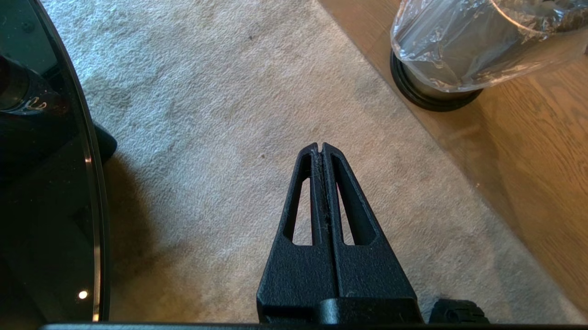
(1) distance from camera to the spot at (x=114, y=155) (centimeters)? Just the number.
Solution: 66.6
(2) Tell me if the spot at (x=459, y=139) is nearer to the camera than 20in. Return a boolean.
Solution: false
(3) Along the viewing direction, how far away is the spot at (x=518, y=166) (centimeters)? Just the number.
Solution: 68.1
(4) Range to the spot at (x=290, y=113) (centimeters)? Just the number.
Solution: 68.1
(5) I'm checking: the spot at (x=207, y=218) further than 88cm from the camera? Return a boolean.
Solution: false
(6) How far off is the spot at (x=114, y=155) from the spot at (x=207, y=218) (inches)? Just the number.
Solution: 9.9
